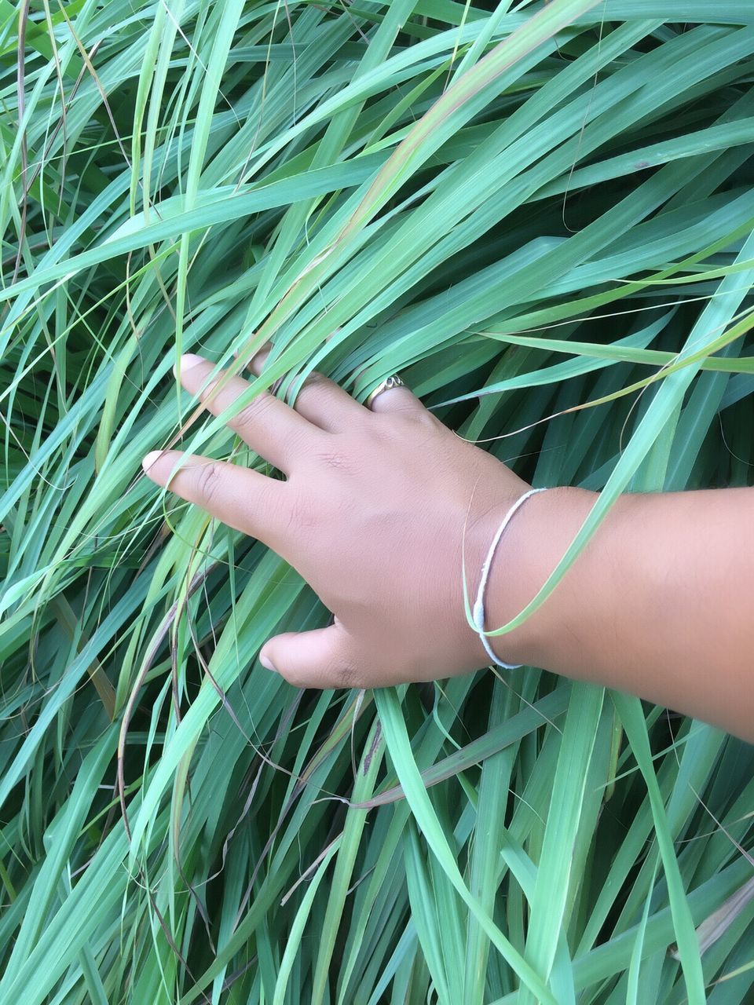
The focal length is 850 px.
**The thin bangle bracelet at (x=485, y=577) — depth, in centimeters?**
~29 centimeters

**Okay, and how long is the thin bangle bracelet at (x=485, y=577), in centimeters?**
~6 centimeters

